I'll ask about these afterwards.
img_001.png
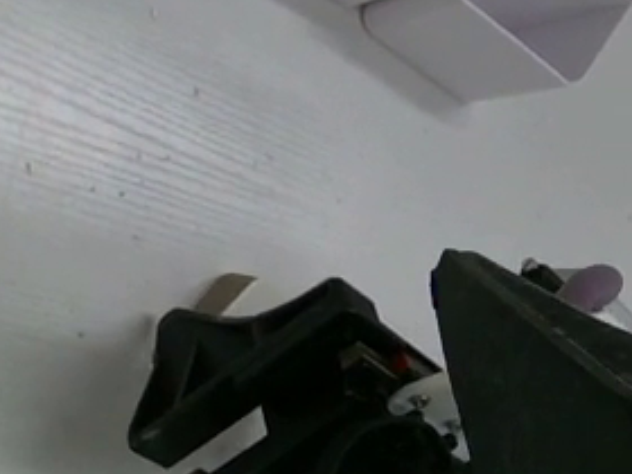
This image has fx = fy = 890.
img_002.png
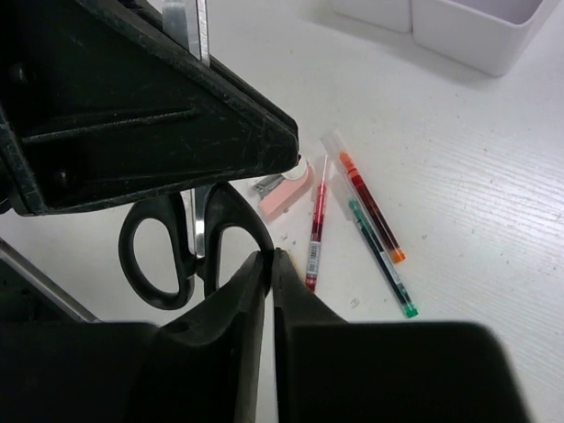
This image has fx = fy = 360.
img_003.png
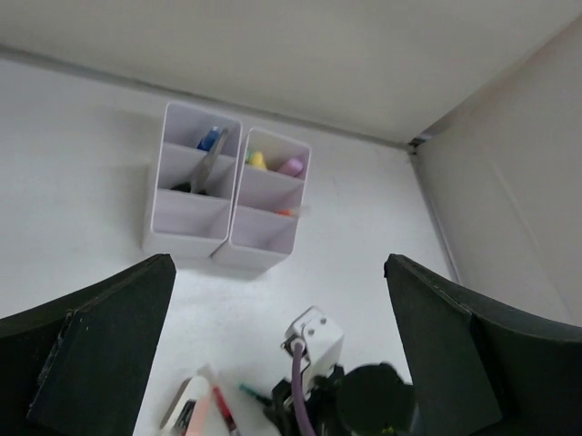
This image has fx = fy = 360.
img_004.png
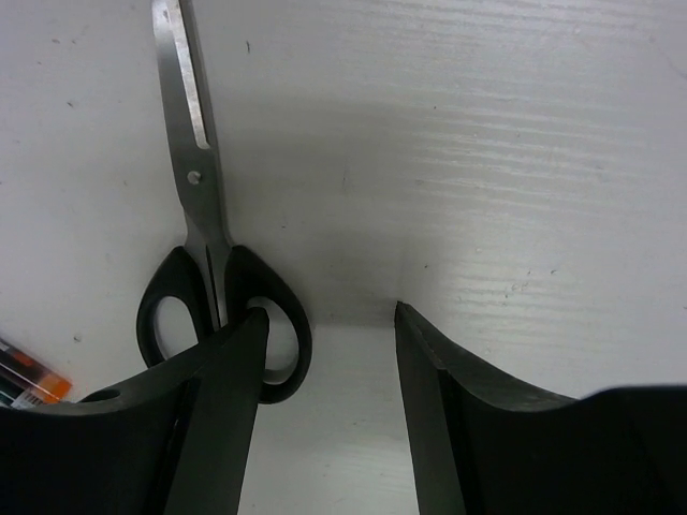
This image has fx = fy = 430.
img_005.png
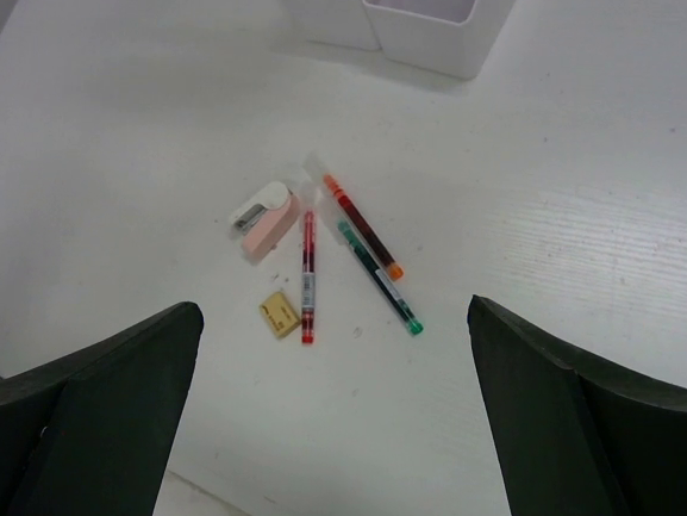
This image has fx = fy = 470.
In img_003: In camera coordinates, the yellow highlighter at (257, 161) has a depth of 47.2 centimeters.
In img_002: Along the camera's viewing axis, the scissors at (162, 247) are 40.3 centimeters out.
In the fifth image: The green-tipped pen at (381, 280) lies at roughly 37.3 centimeters from the camera.
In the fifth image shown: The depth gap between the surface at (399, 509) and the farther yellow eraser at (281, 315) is 5.4 centimeters.
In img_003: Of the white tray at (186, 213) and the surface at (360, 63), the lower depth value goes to the white tray at (186, 213).
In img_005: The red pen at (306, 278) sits 39.3 centimeters from the camera.
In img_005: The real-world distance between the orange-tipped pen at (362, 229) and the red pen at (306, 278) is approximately 6.2 centimeters.
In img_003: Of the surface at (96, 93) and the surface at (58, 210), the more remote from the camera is the surface at (96, 93).
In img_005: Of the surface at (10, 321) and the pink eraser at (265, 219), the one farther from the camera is the surface at (10, 321).
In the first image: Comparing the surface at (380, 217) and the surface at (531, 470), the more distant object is the surface at (380, 217).
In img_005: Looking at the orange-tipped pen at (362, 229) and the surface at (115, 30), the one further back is the surface at (115, 30).
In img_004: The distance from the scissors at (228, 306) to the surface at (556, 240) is 11.5 centimeters.
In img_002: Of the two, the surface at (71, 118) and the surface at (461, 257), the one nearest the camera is the surface at (71, 118).
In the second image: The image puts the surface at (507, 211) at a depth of 29.3 centimeters.
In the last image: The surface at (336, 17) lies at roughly 40.7 centimeters from the camera.
